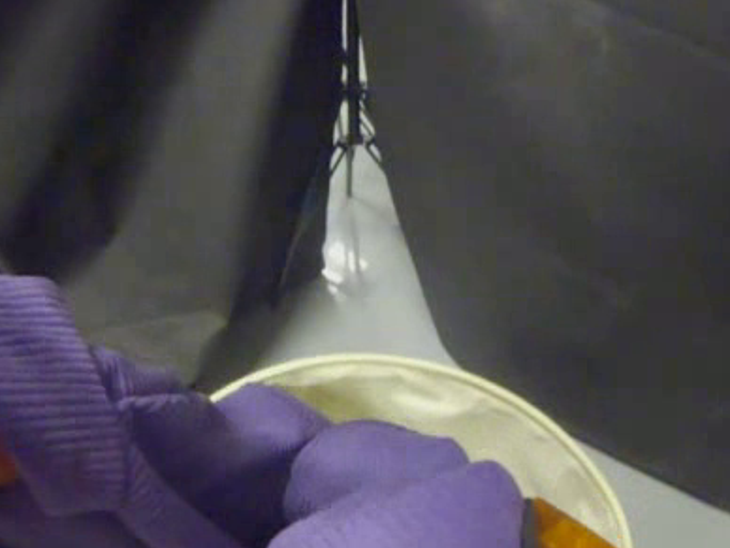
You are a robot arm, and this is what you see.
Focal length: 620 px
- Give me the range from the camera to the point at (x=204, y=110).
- 69.5cm.
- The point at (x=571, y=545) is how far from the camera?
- 10.8cm.
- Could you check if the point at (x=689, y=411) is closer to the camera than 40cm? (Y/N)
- N.
